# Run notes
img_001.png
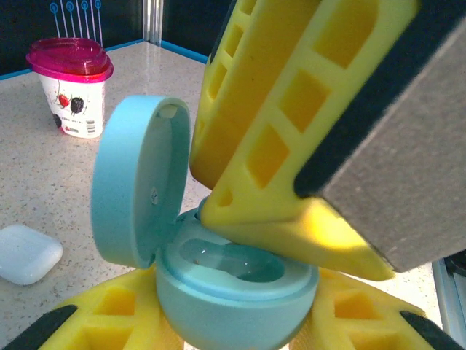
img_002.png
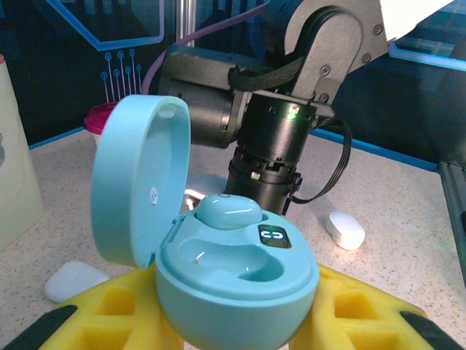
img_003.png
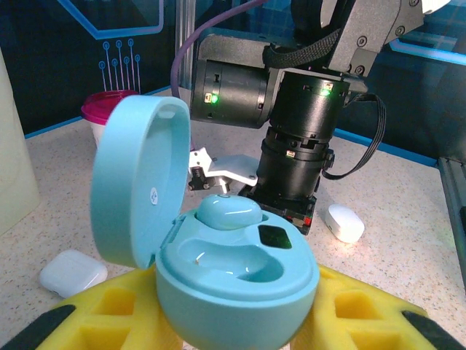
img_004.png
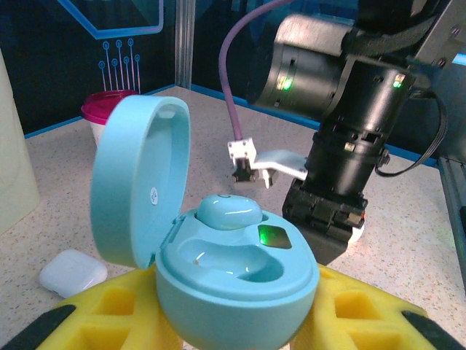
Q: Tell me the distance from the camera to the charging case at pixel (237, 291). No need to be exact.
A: 6 centimeters
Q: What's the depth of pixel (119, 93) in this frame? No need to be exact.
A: 43 centimeters
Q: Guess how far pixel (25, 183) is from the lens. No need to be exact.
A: 34 centimeters
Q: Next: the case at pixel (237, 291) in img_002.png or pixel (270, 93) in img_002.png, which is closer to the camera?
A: the case at pixel (237, 291) in img_002.png
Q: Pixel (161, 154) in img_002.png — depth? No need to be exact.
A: 8 centimeters
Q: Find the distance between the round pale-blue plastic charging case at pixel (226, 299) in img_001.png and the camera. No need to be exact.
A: 5 centimeters
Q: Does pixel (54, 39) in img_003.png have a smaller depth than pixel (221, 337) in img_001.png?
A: no
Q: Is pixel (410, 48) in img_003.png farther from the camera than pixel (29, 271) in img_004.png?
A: yes
